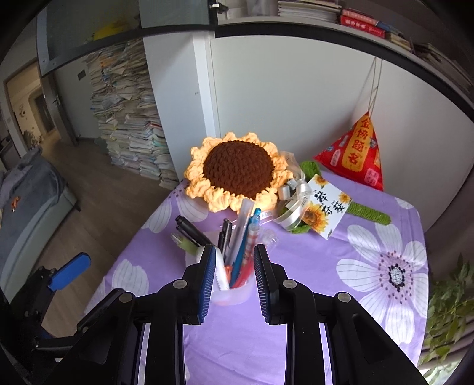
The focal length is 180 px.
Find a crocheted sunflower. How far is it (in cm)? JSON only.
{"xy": [231, 169], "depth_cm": 30.1}
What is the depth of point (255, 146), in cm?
33.2
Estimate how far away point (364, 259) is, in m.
0.245
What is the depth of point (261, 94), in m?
0.505
